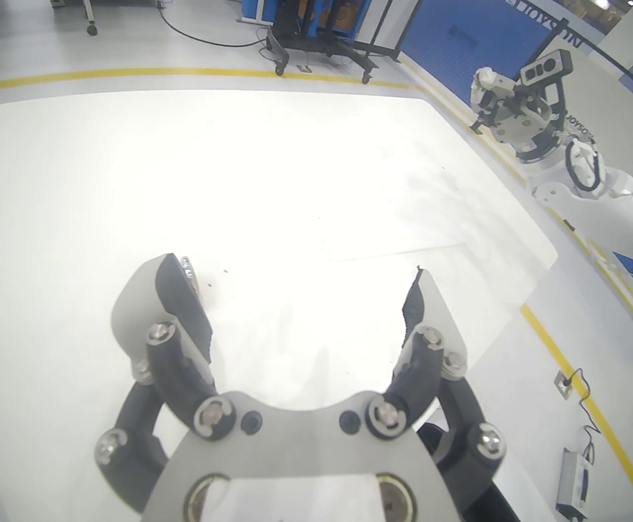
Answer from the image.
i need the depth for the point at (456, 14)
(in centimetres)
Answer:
229.6cm
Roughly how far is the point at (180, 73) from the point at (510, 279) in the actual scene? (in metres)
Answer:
2.201m
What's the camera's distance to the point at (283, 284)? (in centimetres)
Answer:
28.0cm
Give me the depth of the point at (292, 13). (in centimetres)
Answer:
181.4cm
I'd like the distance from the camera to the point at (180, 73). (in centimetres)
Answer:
159.1cm
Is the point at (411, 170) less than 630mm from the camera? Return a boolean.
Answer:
true
